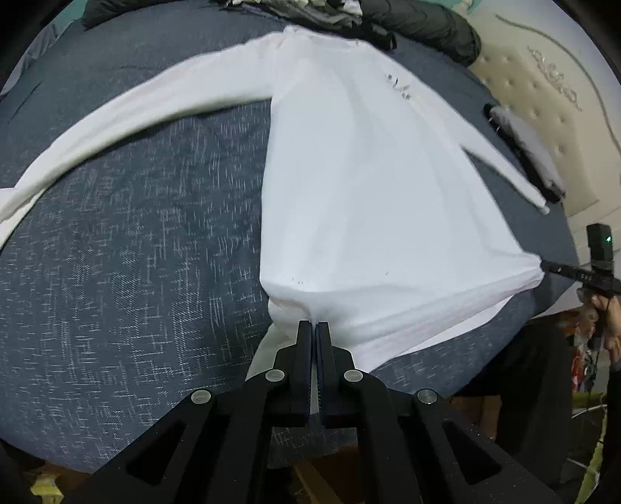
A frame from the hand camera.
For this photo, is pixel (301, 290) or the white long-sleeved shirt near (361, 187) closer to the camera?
Pixel (301, 290).
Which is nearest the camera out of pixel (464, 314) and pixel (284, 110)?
Pixel (464, 314).
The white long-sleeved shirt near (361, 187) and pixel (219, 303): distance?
~17 centimetres.
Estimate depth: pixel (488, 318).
~24 centimetres.
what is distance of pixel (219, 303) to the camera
~16 centimetres.
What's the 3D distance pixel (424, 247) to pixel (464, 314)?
~8 centimetres.
